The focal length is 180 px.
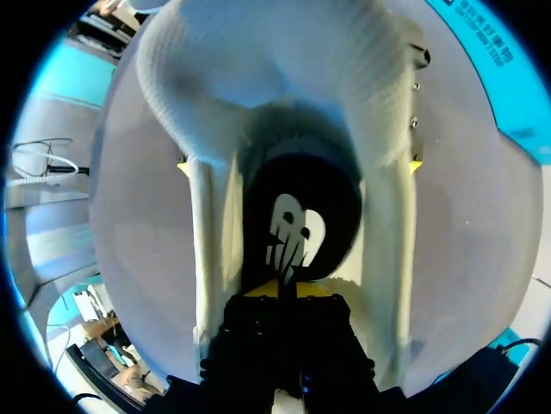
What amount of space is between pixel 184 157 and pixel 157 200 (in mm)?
53

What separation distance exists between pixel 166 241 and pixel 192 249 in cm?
3.5

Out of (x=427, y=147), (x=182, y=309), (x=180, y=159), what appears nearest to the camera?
(x=427, y=147)

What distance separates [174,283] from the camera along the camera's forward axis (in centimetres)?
15.4

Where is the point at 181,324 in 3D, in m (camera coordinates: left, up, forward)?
(0.131, -0.138, 0.162)

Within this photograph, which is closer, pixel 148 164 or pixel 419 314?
pixel 419 314

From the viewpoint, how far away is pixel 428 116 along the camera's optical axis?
0.348 feet

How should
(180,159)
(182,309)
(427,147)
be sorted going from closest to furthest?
(427,147) → (180,159) → (182,309)

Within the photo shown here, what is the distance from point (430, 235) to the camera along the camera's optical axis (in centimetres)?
11.7

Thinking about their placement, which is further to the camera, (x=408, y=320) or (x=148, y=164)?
(x=148, y=164)

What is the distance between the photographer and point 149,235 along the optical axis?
0.500ft

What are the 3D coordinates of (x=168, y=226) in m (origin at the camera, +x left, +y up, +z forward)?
(0.115, -0.014, 0.147)

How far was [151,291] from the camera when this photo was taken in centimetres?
16.3

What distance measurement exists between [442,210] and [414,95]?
103 millimetres

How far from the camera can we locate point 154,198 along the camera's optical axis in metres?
0.147

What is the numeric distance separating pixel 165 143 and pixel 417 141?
0.227 metres

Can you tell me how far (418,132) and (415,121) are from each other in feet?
0.033

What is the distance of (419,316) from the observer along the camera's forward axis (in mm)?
124

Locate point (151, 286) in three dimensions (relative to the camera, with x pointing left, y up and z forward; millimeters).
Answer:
(168, -92, 162)

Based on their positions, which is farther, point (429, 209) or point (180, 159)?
point (180, 159)

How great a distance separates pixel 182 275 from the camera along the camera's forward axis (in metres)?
0.151

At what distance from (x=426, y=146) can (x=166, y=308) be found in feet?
1.044

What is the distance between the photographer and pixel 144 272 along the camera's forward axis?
161mm
